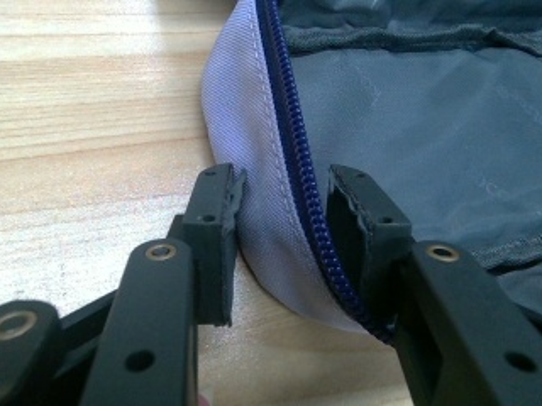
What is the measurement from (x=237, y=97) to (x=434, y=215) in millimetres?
71

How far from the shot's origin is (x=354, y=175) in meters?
0.096

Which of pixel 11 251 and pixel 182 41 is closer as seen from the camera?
pixel 11 251

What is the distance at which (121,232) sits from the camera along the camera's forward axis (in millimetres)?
100

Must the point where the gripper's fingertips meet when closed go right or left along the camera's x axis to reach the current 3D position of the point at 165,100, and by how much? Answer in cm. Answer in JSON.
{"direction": "left", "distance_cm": 3.6}

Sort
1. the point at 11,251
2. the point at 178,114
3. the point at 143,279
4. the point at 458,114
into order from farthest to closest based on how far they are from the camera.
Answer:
the point at 458,114 → the point at 178,114 → the point at 11,251 → the point at 143,279

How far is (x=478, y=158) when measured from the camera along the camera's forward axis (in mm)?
135

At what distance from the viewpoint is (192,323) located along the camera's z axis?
0.058 m

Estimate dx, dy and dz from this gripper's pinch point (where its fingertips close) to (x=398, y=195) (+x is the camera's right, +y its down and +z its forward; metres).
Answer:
(0.039, 0.002, 0.009)

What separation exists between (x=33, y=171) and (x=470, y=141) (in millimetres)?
145

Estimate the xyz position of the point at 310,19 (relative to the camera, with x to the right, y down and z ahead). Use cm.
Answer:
(1.4, -6.7, 13.3)

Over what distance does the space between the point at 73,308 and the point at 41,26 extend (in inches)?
3.69

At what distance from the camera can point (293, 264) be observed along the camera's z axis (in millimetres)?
83

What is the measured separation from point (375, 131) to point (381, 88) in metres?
0.020

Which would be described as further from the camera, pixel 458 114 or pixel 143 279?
pixel 458 114

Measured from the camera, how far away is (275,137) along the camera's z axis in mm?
82

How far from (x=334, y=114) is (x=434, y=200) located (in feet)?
0.139

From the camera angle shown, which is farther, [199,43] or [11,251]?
[199,43]

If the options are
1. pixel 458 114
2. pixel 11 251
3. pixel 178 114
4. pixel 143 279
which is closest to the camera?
pixel 143 279

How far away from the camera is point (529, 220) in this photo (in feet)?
0.407

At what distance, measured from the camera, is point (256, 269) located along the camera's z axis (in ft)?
0.311

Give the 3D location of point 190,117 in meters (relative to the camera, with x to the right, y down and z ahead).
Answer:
(-0.027, -0.028, 0.120)

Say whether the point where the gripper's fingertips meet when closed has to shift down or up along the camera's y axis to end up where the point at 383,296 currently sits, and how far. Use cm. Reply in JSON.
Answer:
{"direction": "down", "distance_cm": 2.4}

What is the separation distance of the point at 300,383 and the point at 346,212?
0.158 feet

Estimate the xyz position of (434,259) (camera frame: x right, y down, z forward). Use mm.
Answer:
(31, 11, 71)

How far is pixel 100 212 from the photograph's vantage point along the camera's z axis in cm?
10.0

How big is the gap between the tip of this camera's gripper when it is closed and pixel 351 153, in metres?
0.029
